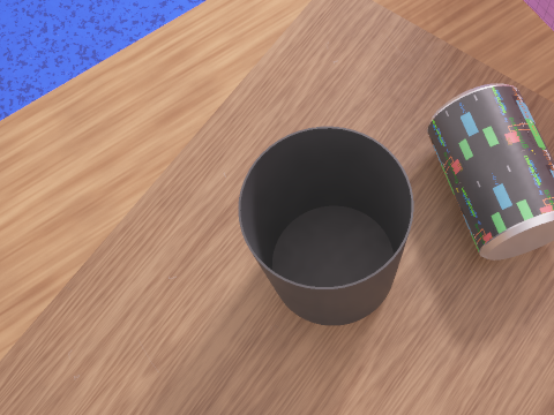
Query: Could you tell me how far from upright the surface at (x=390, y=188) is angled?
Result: 3 deg
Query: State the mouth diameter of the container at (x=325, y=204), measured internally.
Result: 10.2 centimetres
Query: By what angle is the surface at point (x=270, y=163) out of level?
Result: 87 deg
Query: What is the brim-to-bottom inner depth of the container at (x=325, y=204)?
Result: 11.8 centimetres
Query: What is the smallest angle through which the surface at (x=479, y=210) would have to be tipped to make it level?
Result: 59 deg
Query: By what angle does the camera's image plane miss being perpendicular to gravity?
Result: 22 deg
